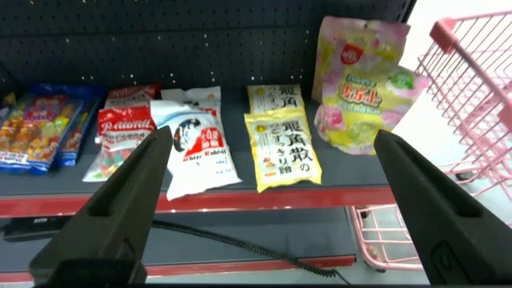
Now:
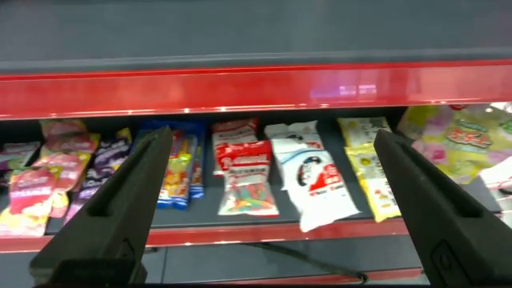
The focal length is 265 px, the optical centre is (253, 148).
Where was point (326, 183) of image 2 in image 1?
[202, 148]
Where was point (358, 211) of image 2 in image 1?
[238, 180]
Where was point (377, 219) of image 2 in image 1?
[258, 189]
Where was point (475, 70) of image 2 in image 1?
out of view
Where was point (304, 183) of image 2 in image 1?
[181, 149]
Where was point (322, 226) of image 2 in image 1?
[192, 196]
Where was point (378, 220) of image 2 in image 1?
[259, 190]
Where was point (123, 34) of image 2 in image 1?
out of view
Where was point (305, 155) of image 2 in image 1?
[182, 117]
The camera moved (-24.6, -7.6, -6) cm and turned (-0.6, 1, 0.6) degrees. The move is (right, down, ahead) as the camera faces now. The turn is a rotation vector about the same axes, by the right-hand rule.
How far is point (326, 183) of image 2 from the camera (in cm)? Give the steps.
Same point in image 1: (202, 148)
Lens distortion: small
Without the rotation = (202, 148) rotated by (0.6, -1, -0.6) degrees = (197, 146)
Shift in x = 197 − 326 = -129 px
Pixels from centre = 197 − 253 = -56 px
Depth = (focal length × move right − pixels from centre × move ahead) ÷ shift = (265 × (-24.6) − (-56) × (-6)) ÷ (-129) = (-6519 − 336) ÷ (-129) = -6855 ÷ (-129) = 53.1 cm
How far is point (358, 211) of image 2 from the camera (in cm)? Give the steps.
Same point in image 1: (238, 180)
Lens distortion: small
Without the rotation = (238, 180) rotated by (0.6, -1, -0.6) degrees = (234, 177)
Shift in x = 234 − 358 = -124 px
Pixels from centre = 234 − 253 = -19 px
Depth = (focal length × move right − pixels from centre × move ahead) ÷ shift = (265 × (-24.6) − (-19) × (-6)) ÷ (-124) = (-6519 − 114) ÷ (-124) = -6633 ÷ (-124) = 53.5 cm
